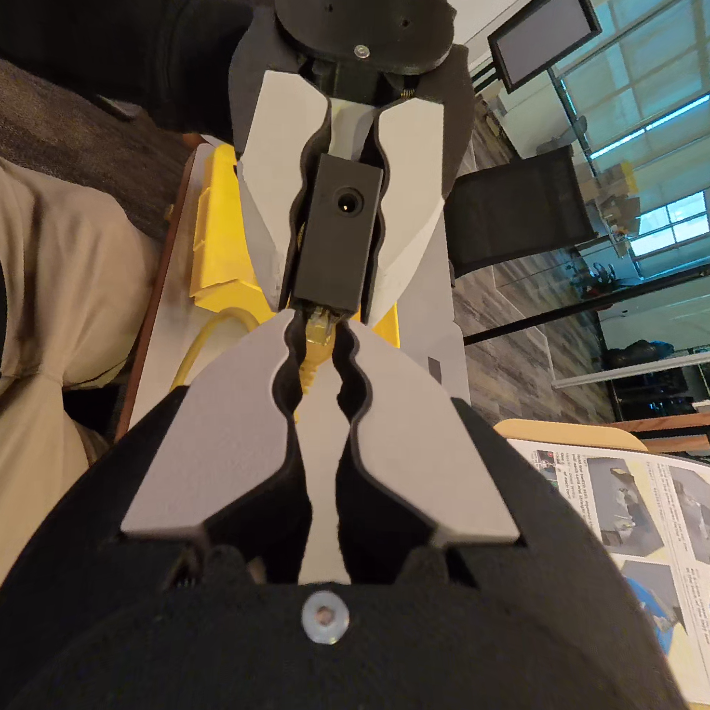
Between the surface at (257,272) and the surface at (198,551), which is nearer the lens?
The surface at (198,551) is closer to the camera.
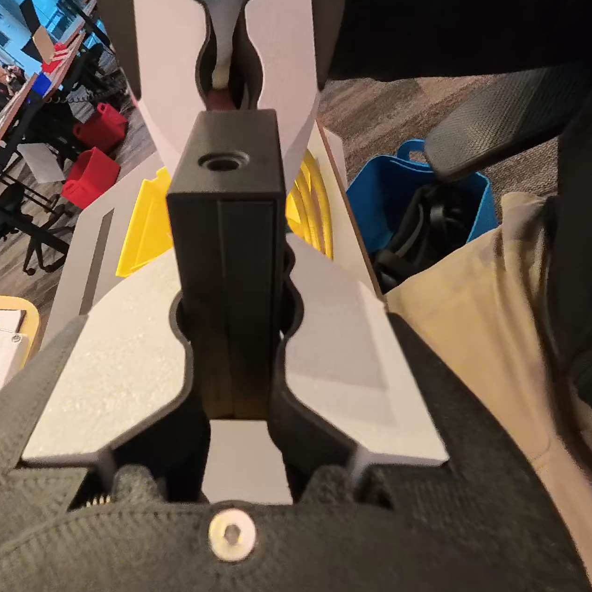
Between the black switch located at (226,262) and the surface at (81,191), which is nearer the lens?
The black switch located at (226,262) is closer to the camera.
